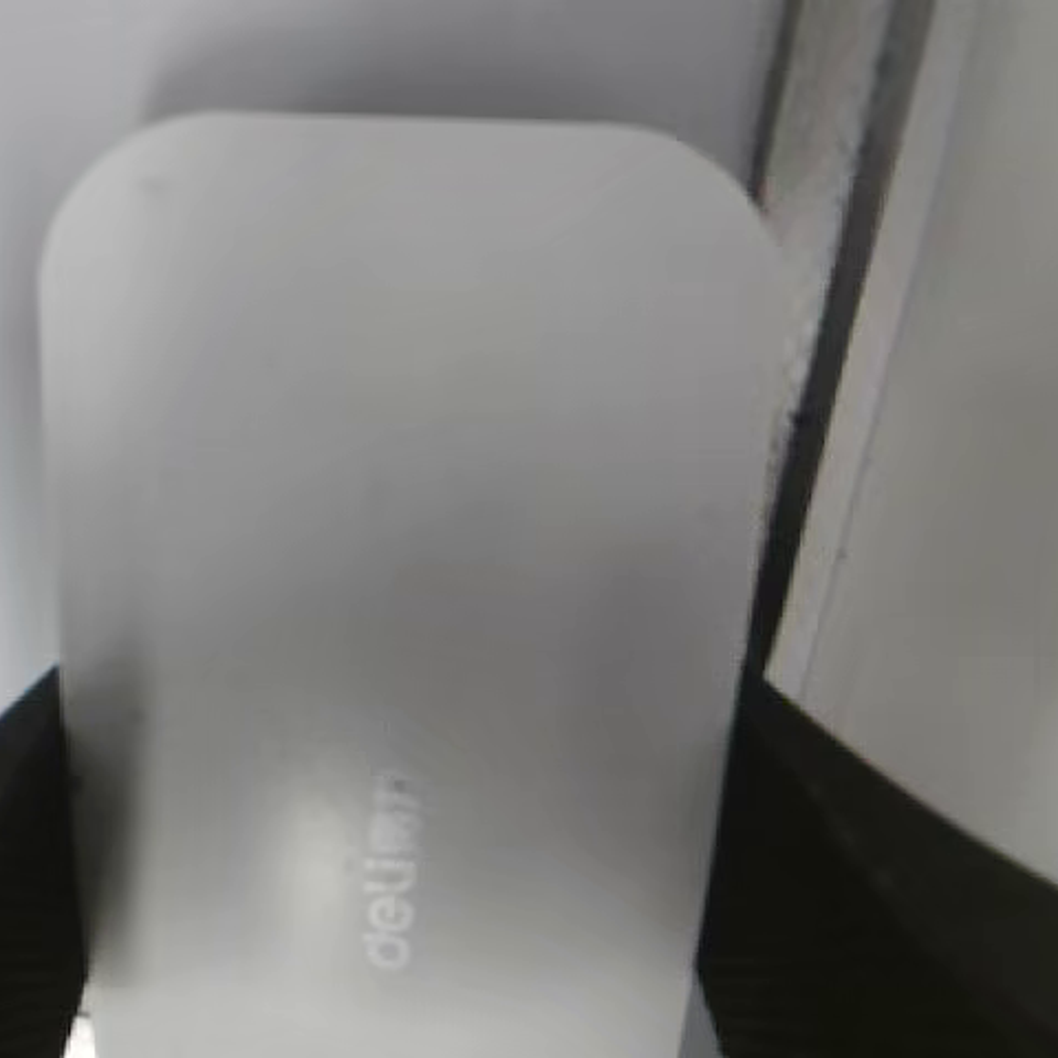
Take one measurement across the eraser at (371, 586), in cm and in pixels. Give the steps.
True size ≈ 5.8 cm
Edges: (60, 586), (750, 586)
Size in the image = 750 − 60 = 690 px
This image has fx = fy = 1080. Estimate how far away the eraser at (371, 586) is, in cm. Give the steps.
Distance from the camera = focal length × true size / size in the image = 1080 × 5.8 / 690 = 9.1 cm
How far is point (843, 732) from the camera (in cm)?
14.9
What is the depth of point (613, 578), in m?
0.091
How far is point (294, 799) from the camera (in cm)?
9.5
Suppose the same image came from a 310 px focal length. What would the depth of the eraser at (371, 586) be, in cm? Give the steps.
Distance from the camera = focal length × true size / size in the image = 310 × 5.8 / 690 = 2.6 cm
